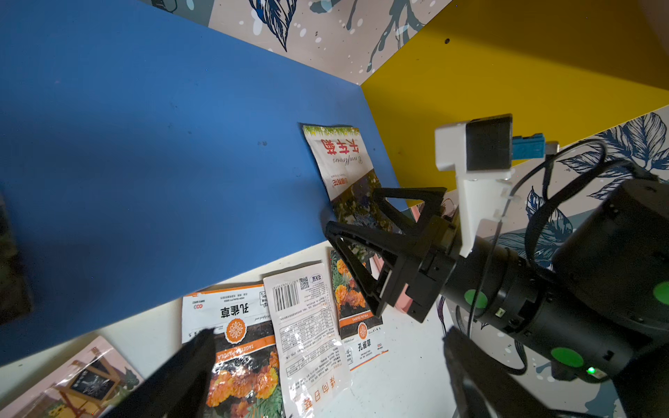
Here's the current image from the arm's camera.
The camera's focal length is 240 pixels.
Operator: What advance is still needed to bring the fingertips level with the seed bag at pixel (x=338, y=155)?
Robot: 0.199 meters
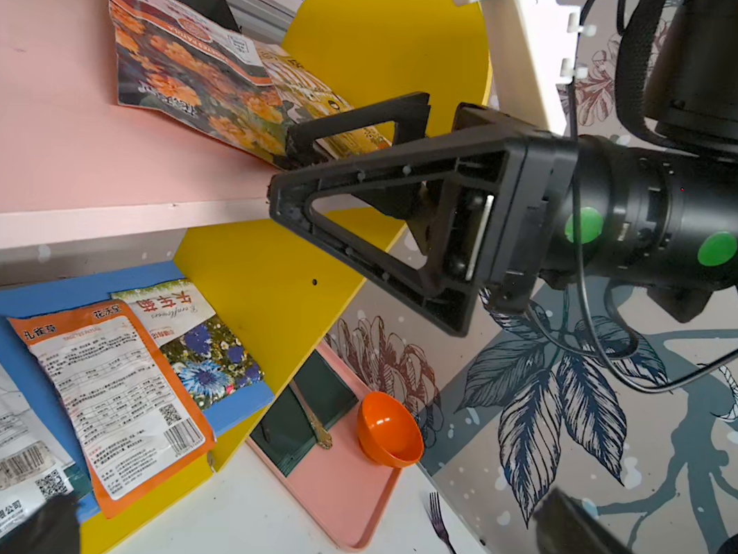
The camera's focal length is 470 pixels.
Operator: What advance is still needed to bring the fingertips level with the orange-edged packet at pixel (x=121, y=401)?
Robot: 0.234 meters
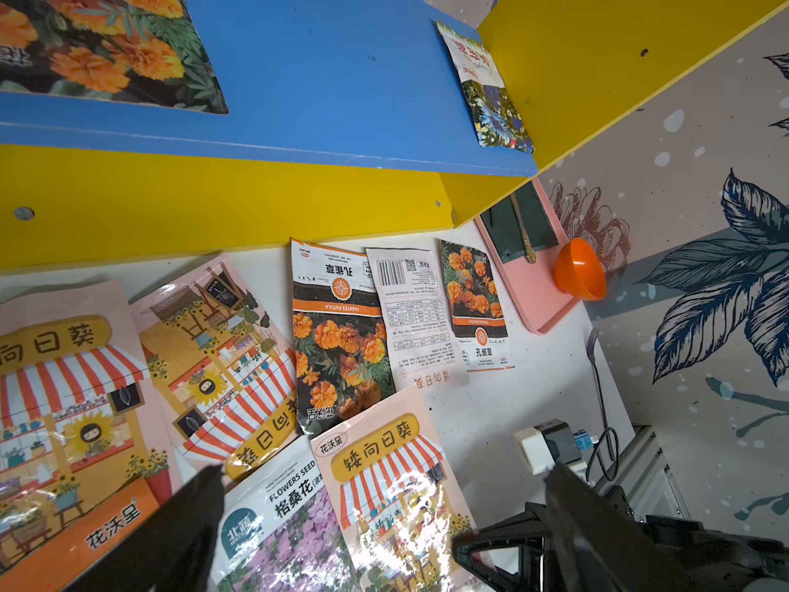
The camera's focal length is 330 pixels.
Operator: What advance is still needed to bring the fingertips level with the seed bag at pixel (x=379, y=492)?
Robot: 0.132 meters
